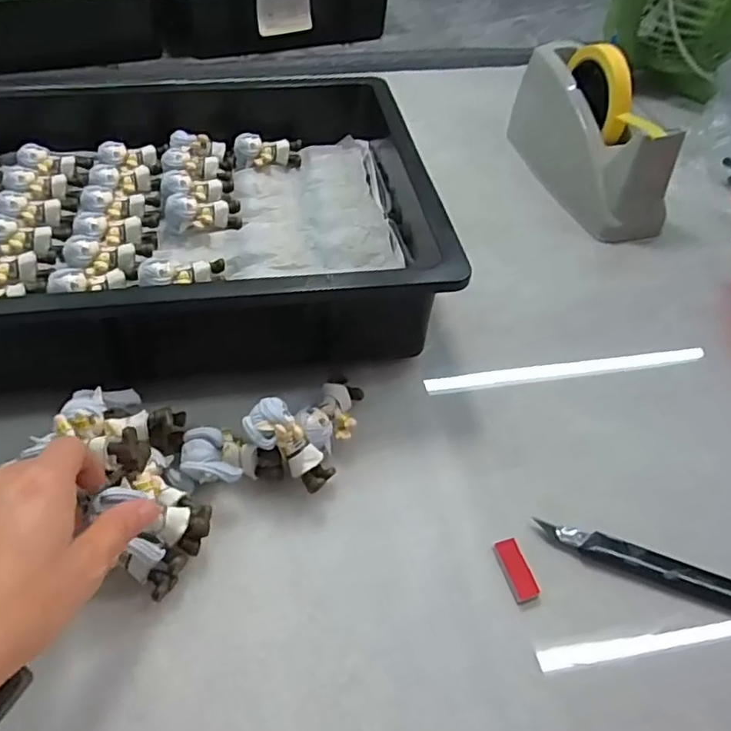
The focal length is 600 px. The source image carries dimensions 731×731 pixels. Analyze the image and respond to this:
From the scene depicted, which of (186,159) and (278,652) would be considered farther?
(186,159)

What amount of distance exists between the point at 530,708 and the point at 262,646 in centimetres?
13.9

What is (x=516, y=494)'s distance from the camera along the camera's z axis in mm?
396

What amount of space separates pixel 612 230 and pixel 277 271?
0.320 m

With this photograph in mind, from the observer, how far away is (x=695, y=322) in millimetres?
504

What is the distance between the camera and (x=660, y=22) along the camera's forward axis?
729 millimetres

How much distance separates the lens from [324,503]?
0.370m

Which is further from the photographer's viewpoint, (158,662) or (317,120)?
(317,120)

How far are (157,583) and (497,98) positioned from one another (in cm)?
66.4

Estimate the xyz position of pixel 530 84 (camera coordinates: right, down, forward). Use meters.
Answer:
(0.177, -0.302, 0.642)

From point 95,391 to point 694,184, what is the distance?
616 mm

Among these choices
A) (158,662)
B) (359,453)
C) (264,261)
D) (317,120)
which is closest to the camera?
(158,662)

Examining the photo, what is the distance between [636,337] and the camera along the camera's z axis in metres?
0.522

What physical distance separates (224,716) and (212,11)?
30.88 inches

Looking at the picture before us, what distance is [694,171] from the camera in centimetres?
64.6

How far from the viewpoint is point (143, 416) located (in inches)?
14.07

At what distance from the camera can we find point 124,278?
43.4 centimetres

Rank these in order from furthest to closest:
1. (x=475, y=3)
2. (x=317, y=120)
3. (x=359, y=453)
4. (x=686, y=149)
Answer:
1. (x=475, y=3)
2. (x=686, y=149)
3. (x=317, y=120)
4. (x=359, y=453)

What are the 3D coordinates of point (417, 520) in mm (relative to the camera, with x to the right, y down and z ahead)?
(31, 93, 368)

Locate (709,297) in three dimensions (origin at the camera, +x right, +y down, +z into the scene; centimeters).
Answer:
(28.1, -5.6, 50.1)

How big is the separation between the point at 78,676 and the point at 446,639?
188mm

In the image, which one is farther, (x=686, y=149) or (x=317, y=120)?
(x=686, y=149)

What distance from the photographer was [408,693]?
0.307 m
